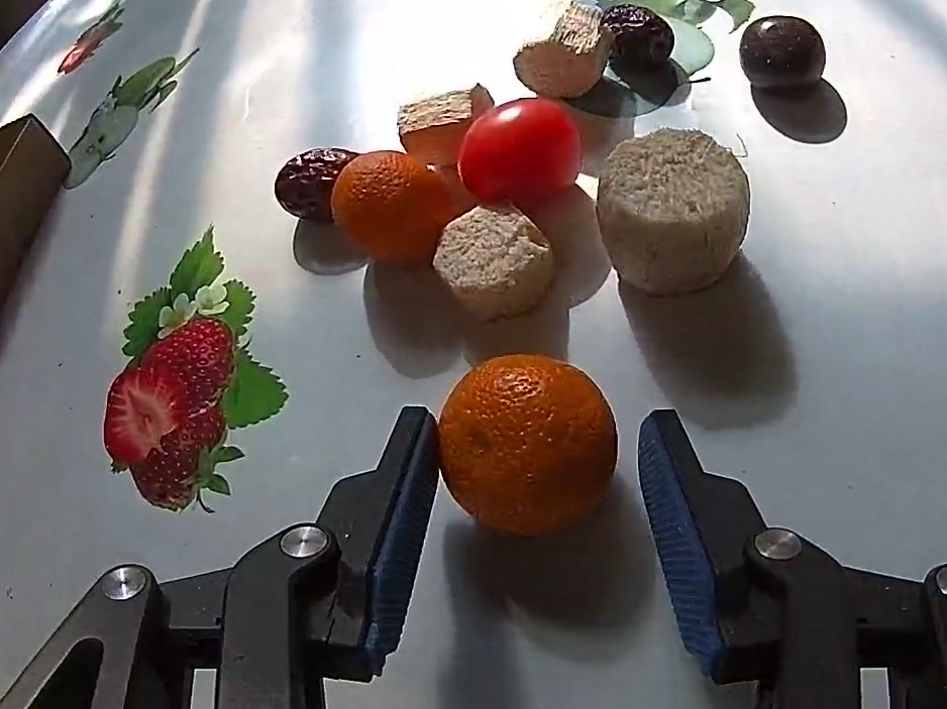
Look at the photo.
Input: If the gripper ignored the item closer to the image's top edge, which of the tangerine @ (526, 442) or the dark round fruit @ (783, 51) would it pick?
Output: the tangerine
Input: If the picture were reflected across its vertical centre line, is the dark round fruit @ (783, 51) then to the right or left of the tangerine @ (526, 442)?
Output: left
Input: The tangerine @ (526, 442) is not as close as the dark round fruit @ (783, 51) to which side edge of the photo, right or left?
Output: right
